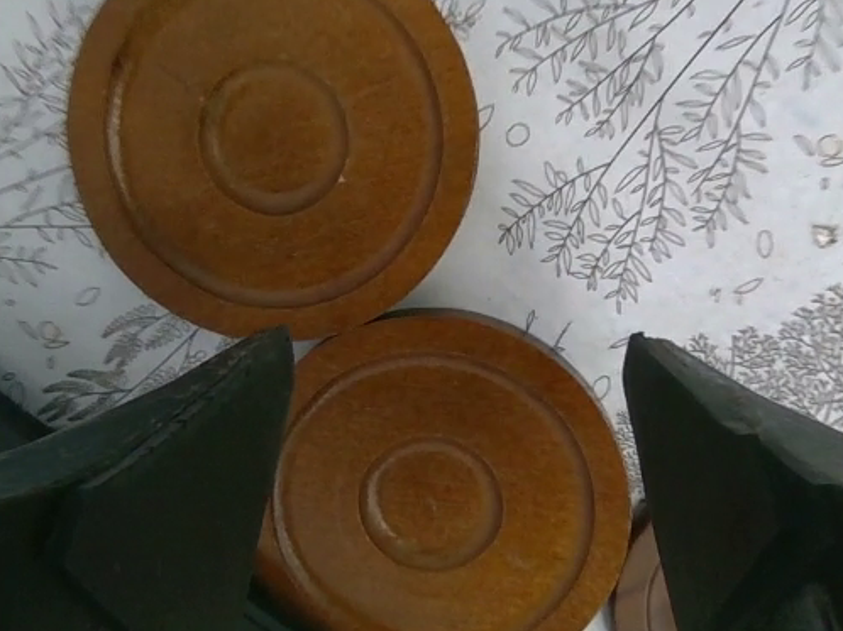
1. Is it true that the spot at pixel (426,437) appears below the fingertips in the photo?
yes
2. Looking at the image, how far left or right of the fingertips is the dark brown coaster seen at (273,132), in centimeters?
5.0 to the left
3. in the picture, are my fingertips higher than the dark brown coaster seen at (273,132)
no
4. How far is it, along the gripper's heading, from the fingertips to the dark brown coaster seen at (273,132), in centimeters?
6.8
